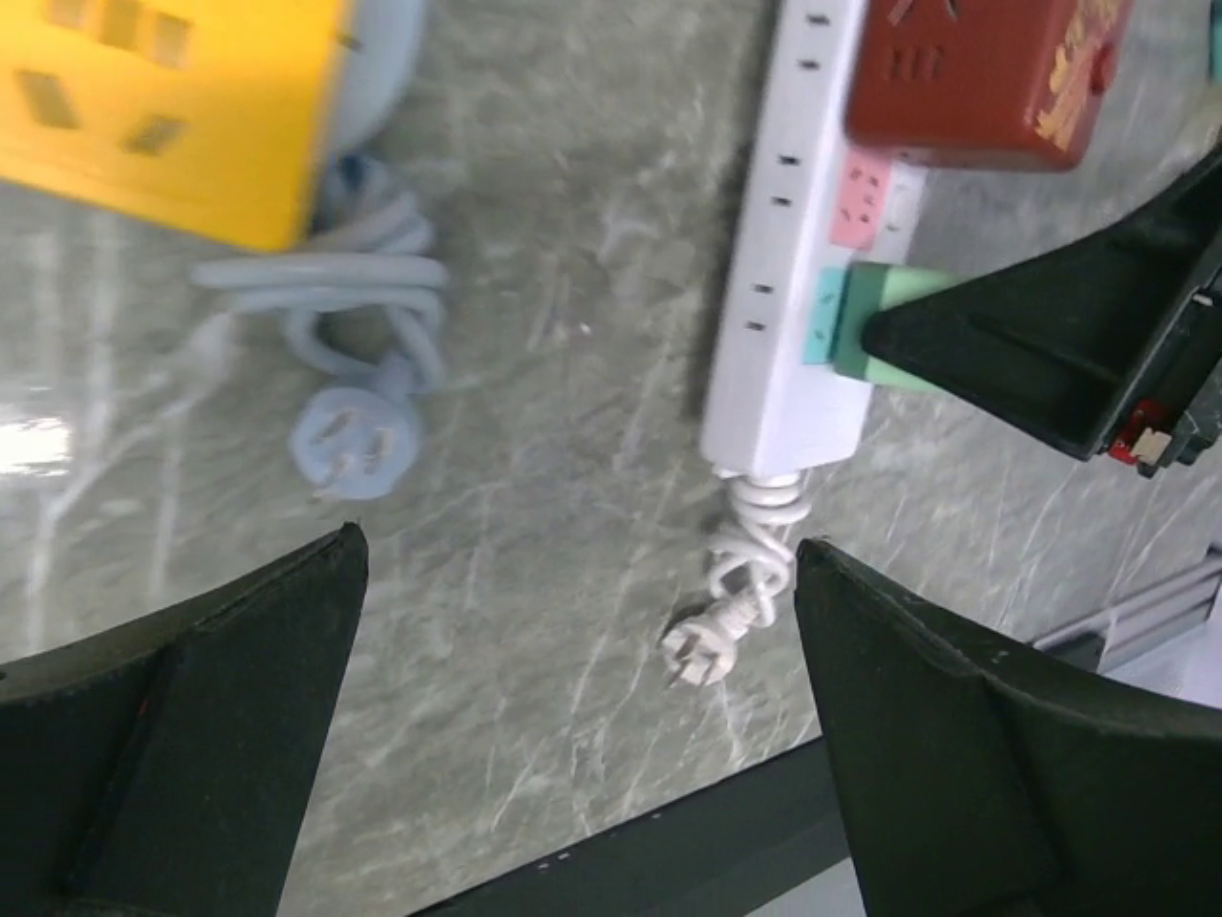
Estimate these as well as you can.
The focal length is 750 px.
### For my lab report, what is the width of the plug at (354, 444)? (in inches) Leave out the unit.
1.5

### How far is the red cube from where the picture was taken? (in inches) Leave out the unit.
8.0

